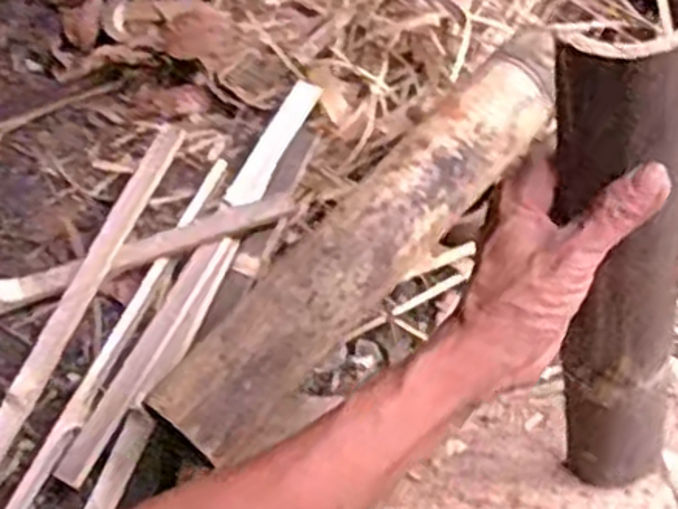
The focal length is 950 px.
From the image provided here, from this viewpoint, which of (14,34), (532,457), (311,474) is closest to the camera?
(311,474)

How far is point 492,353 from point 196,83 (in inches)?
22.84

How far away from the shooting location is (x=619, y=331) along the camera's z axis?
0.55 metres

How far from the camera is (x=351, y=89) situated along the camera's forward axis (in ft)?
2.88

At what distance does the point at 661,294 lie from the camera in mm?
544

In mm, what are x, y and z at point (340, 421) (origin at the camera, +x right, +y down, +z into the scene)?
(1, 76, 434)

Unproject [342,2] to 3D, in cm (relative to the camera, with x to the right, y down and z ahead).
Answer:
(0.3, -24.6, 92.6)

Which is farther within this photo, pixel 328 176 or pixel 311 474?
pixel 328 176

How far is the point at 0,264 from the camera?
869 millimetres

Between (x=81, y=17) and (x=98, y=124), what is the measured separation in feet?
0.49

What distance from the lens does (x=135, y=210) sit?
82.3cm

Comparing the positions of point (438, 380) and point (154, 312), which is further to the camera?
point (154, 312)

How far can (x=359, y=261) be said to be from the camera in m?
0.71

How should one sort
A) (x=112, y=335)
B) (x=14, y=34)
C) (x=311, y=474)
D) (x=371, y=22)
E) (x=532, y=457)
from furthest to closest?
(x=14, y=34)
(x=371, y=22)
(x=112, y=335)
(x=532, y=457)
(x=311, y=474)

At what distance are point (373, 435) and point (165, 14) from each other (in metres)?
0.66

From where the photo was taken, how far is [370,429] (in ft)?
1.43

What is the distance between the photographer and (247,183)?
83.7 centimetres

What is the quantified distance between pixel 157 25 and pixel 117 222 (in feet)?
0.84

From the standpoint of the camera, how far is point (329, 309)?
0.70 metres

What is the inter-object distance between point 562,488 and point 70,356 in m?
0.42

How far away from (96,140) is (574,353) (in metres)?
0.55

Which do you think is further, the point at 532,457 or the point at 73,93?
the point at 73,93

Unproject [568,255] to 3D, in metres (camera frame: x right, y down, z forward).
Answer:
(0.107, 0.000, 0.439)
